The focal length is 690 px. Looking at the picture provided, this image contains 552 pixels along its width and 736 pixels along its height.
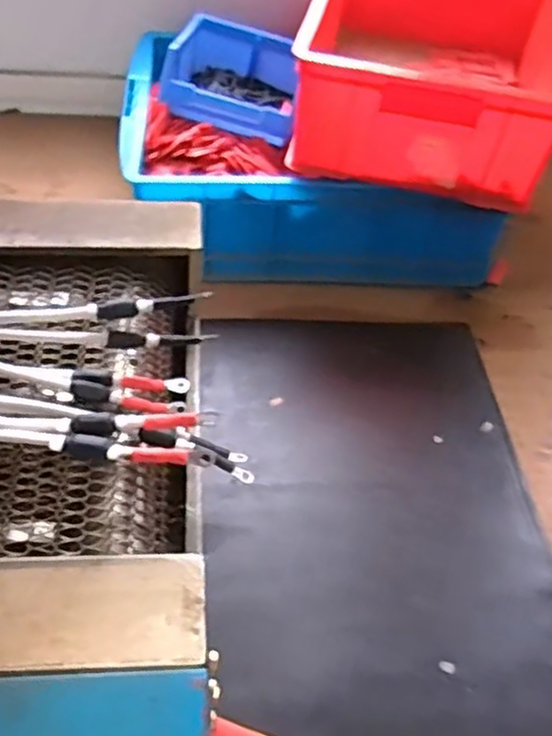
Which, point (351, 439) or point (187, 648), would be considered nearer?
point (187, 648)

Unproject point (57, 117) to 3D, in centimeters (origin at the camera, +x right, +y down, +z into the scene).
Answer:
(-38.6, -44.2, 122.4)

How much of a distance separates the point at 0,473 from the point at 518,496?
1.783ft

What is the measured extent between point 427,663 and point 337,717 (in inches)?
3.90

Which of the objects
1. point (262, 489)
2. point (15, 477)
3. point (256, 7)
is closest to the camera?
point (15, 477)

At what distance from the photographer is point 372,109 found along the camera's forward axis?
0.758m

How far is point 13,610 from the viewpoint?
0.402 m

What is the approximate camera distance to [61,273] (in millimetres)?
631

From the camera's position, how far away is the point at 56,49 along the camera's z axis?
3.576 ft

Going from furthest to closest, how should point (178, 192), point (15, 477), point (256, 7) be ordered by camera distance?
point (256, 7) → point (178, 192) → point (15, 477)

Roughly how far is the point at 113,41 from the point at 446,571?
93.2 centimetres

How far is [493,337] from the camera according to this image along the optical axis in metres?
0.909

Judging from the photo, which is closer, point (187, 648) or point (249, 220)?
point (187, 648)

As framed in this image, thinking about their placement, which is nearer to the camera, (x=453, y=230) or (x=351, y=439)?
(x=351, y=439)

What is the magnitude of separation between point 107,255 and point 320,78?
1.007ft

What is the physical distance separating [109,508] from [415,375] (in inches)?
18.49

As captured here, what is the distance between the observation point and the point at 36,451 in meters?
0.514

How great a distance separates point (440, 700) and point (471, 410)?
339 millimetres

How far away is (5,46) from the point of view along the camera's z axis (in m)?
1.074

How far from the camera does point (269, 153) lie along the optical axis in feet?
2.948

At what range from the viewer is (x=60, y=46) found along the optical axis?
108.9 cm

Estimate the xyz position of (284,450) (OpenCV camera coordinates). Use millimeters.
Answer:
(9, 92, 771)

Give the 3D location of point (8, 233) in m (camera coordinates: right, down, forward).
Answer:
(-0.242, -0.122, 0.622)
